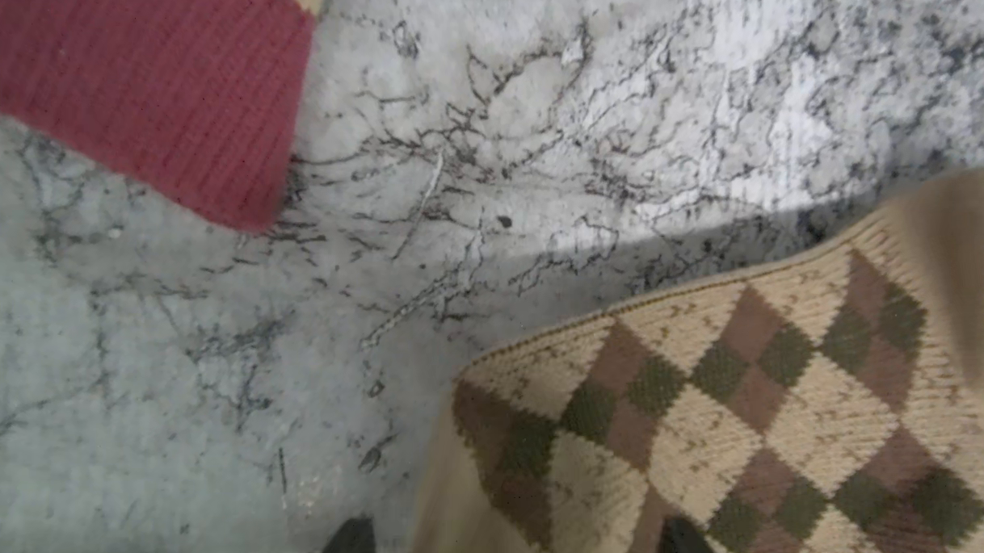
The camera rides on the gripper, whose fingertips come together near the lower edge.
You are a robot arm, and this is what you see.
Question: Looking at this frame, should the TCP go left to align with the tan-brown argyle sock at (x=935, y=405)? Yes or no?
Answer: No.

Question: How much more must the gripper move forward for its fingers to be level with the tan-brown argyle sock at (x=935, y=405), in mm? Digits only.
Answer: 32

